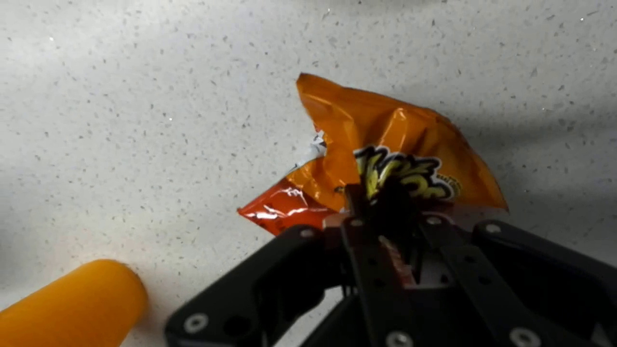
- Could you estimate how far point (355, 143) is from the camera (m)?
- 0.15m.
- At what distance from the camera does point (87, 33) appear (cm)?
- 21cm.
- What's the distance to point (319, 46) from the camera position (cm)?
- 19cm.
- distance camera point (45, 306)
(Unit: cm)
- 21cm.
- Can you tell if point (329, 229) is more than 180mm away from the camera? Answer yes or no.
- No.
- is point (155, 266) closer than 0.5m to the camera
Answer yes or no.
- Yes.
